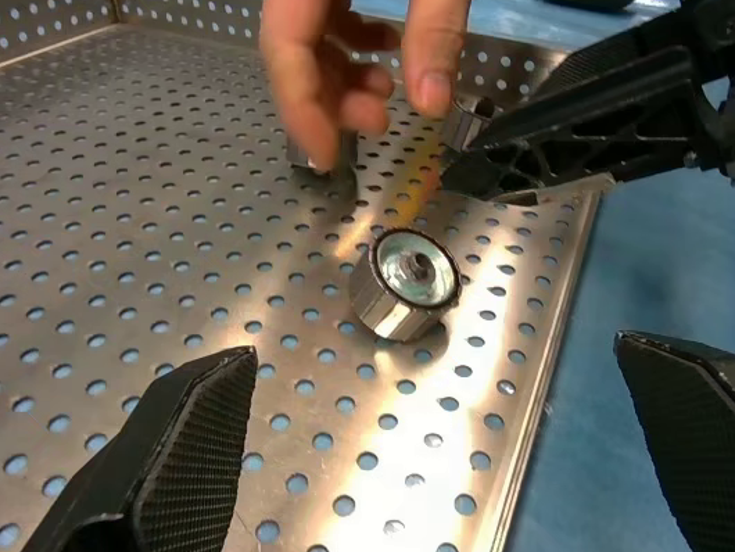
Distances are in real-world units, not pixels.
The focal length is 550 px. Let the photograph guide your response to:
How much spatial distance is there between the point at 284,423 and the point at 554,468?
80 mm

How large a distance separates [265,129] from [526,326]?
17.9 centimetres

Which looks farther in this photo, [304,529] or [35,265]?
[35,265]

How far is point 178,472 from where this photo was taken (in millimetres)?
71

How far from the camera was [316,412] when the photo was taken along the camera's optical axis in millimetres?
169

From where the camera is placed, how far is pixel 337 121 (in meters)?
0.21

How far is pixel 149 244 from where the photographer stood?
226 millimetres

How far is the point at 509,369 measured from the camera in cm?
18.3

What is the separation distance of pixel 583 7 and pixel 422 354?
0.43 meters

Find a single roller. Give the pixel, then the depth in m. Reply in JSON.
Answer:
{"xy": [407, 283], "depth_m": 0.181}

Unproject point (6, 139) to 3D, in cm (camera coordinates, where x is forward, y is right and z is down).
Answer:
(28.3, -18.4, -7.0)

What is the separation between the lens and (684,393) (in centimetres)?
8.1

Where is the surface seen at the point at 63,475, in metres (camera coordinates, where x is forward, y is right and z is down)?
(0.152, -0.084, 0.055)

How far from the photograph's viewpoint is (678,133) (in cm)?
14.5

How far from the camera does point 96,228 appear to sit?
9.18 inches

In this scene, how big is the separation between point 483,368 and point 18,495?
5.50 inches

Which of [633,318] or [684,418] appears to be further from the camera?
[633,318]

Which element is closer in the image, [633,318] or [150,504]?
[150,504]
